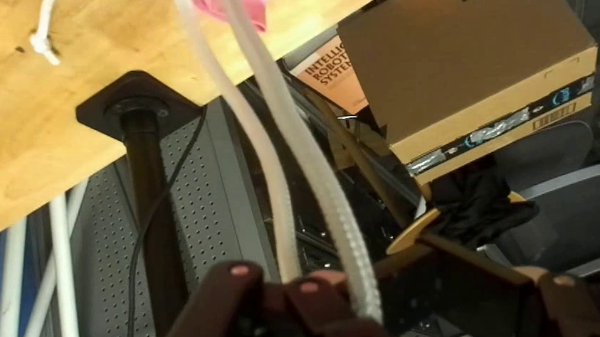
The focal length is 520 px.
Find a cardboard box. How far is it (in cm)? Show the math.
Pixel: (472, 52)
Edge pixels: (370, 104), (570, 9)
Size in the image = √((570 − 370)² + (104 − 9)²) = 221 px
Real size ≈ 33.4 cm
Distance from the camera = focal length × real size ÷ size in the image = 520 × 33.4 ÷ 221 = 78.6 cm
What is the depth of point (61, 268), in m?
1.131
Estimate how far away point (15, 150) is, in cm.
46.5
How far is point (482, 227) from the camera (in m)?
1.310
